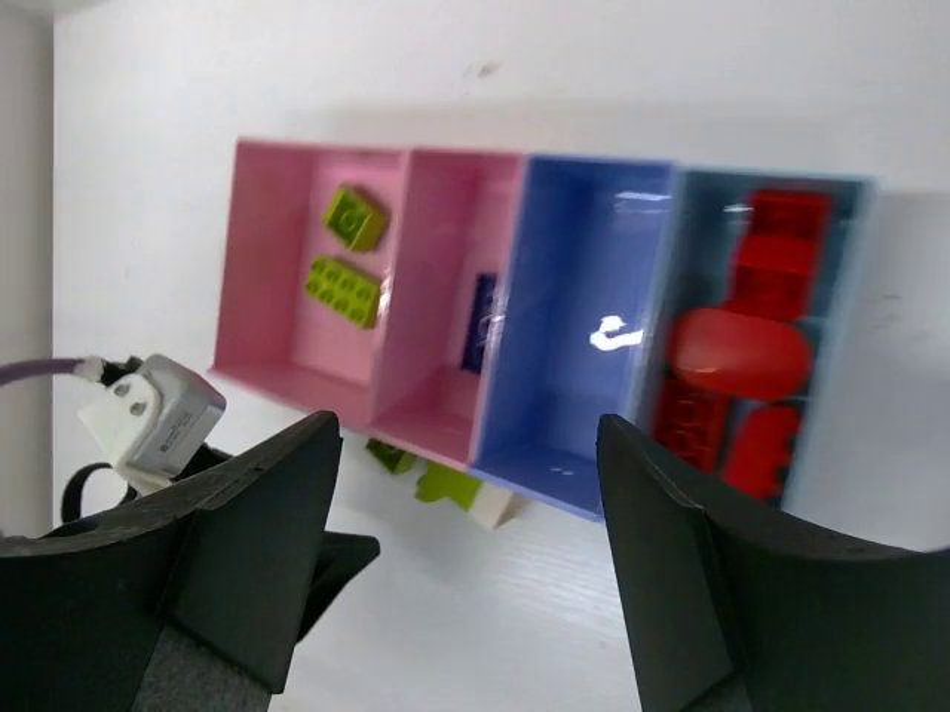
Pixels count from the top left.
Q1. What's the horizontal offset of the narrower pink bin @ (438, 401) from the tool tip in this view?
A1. left by 29mm

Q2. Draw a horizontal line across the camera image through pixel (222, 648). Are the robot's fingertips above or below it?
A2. above

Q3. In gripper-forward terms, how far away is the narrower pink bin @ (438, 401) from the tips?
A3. 148mm

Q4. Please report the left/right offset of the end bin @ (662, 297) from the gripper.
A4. right by 83mm

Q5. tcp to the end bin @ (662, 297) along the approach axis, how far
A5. 104mm

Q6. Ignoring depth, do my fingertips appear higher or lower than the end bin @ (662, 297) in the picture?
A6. lower

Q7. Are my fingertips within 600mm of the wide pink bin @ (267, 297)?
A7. yep

